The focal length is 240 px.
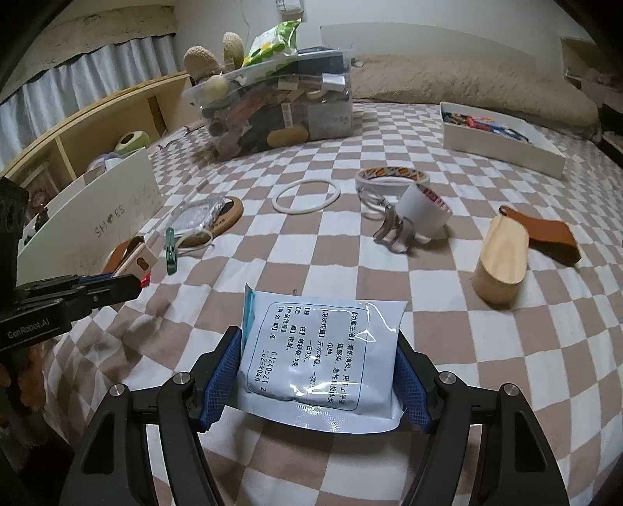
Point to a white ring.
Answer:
(305, 197)

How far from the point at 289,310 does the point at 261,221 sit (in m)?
0.165

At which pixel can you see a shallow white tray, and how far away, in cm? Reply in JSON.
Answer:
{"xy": [502, 150], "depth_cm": 29.3}

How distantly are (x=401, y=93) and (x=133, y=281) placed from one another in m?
0.958

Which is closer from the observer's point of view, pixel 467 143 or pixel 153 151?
pixel 467 143

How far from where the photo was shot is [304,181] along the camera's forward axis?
308 mm

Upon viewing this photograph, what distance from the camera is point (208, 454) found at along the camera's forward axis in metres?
0.095

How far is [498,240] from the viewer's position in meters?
0.146

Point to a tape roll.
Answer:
(393,177)

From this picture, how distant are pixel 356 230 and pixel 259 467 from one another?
0.199m

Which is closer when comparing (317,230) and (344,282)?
(344,282)

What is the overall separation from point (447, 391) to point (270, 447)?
9.1cm

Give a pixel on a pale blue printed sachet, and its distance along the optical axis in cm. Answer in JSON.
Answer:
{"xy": [315, 350], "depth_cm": 10.1}

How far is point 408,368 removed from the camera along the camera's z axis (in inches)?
3.29

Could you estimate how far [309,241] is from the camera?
8.54 inches

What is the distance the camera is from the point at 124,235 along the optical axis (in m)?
0.283

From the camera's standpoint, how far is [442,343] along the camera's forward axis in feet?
0.415

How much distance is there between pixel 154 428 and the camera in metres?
0.105

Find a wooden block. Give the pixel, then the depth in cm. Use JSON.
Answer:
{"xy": [502, 257], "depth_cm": 13.4}

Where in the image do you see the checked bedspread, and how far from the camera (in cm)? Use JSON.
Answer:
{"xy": [506, 350], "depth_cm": 10.9}

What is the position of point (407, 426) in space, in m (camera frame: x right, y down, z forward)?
(0.048, 0.080, 0.096)

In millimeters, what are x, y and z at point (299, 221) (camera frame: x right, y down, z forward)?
(-14, -48, 244)
